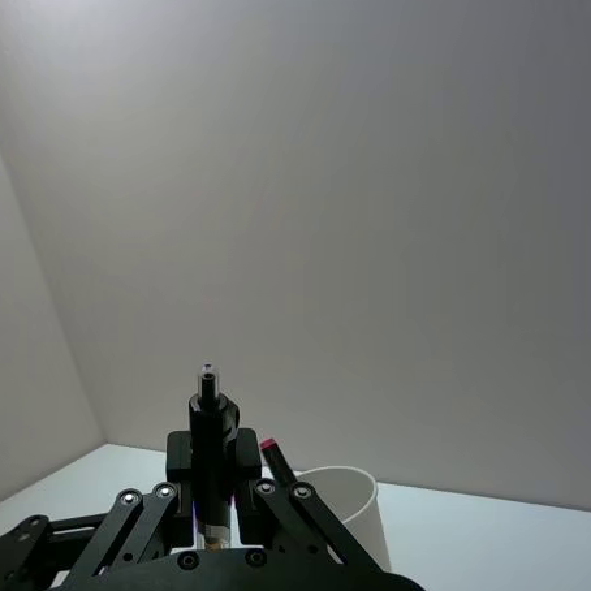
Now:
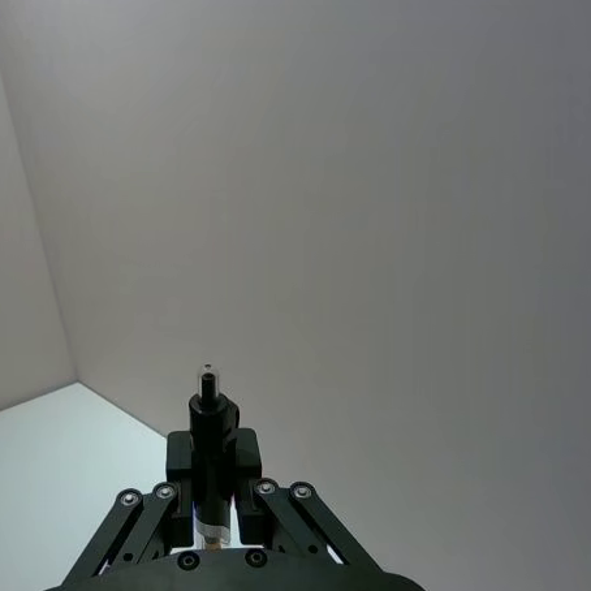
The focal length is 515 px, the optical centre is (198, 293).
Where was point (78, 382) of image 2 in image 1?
[107, 442]
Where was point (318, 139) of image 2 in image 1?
[313, 178]
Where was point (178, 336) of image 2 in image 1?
[213, 360]
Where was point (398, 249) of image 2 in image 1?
[382, 236]
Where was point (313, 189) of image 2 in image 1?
[314, 212]
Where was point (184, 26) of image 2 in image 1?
[197, 123]
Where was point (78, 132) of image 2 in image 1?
[101, 216]
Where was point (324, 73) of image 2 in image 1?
[310, 136]
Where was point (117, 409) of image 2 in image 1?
[155, 452]
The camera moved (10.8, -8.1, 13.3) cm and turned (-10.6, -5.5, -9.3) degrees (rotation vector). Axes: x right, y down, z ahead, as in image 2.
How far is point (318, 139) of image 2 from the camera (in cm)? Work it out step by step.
In image 1: (313, 178)
Lens distortion: small
Without the rotation = (313, 178) rotated by (10.6, 5.5, 9.3) degrees = (402, 94)
Disparity in x = 402 − 318 = 84 px
Pixels from centre = 402 − 198 = 204 px
Depth = (focal length × move right − pixels from centre × move ahead) ÷ disparity = (515 × 10.8 − 204 × 13.3) ÷ 84 = (5562 − 2713.2) ÷ 84 = 2848.8 ÷ 84 = 33.9 cm
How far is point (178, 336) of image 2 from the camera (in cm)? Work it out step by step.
In image 1: (213, 360)
Lens distortion: small
Without the rotation = (213, 360) rotated by (10.6, 5.5, 9.3) degrees = (259, 270)
Disparity in x = 259 − 178 = 81 px
Pixels from centre = 259 − 198 = 61 px
Depth = (focal length × move right − pixels from centre × move ahead) ÷ disparity = (515 × 10.8 − 61 × 13.3) ÷ 81 = (5562 − 811.3) ÷ 81 = 4750.7 ÷ 81 = 58.7 cm
